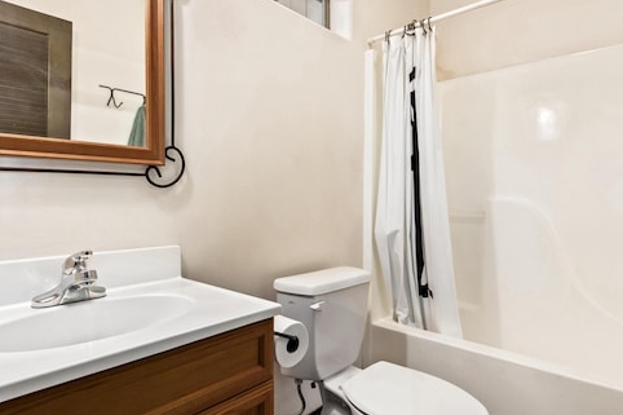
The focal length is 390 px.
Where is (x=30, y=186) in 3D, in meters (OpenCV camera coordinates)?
(-0.70, -0.05, 0.99)

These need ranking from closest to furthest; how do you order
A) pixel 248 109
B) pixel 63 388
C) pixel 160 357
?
pixel 63 388 < pixel 160 357 < pixel 248 109

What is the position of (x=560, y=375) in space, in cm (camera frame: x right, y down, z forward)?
(90, 61, 136)

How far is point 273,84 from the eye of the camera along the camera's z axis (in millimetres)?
1549

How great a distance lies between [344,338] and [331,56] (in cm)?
126

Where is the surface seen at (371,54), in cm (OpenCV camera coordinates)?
(31, -79, 199)

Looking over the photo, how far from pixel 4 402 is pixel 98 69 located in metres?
0.86

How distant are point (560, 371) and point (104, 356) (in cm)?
149

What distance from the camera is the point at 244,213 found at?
4.76 feet

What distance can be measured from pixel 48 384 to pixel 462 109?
2.30 metres

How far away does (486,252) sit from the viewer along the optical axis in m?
2.18

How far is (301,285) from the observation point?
1.38 m

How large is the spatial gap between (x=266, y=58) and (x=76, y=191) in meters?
0.85

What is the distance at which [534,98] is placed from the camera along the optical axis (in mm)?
2047

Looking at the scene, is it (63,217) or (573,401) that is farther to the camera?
(573,401)

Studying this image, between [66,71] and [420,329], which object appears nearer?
[66,71]

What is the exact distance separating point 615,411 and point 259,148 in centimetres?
155

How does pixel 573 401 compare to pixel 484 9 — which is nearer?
pixel 573 401

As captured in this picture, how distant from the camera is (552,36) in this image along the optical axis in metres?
2.12

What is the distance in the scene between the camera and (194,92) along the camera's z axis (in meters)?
1.30

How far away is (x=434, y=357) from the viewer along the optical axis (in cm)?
168

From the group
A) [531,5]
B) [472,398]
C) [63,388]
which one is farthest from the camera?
[531,5]
